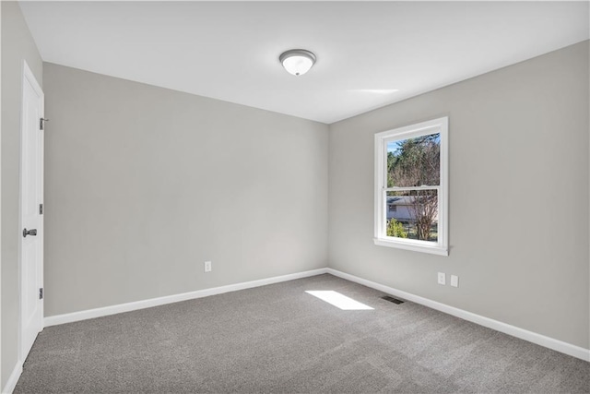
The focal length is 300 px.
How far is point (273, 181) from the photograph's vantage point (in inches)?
171

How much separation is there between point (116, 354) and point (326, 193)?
11.5 ft

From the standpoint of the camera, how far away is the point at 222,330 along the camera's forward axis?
2.77 meters

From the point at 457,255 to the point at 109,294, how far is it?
368 cm

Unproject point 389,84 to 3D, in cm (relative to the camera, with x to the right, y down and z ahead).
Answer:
(103, -123, 328)

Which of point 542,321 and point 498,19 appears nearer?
point 498,19

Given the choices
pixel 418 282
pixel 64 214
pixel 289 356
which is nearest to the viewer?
pixel 289 356

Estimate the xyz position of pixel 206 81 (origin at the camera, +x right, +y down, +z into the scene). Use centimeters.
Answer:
(-97, -125, 326)

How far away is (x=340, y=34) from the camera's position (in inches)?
92.0

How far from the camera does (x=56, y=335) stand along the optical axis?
2.62 metres

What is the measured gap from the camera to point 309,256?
475cm

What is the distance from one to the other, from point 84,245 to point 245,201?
185 cm

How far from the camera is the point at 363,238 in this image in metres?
4.29

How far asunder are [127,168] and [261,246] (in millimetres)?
1942

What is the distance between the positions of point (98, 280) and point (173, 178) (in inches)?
51.1

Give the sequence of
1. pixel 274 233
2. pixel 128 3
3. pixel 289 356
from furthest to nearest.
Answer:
1. pixel 274 233
2. pixel 289 356
3. pixel 128 3

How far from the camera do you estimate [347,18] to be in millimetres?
2148

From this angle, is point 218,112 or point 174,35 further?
point 218,112

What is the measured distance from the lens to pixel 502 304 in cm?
281

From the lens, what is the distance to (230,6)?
2.01 m

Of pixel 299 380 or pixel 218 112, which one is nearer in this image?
pixel 299 380

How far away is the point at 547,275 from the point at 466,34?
6.89 feet

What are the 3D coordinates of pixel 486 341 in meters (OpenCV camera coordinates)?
(1.65, 1.25, 2.59)
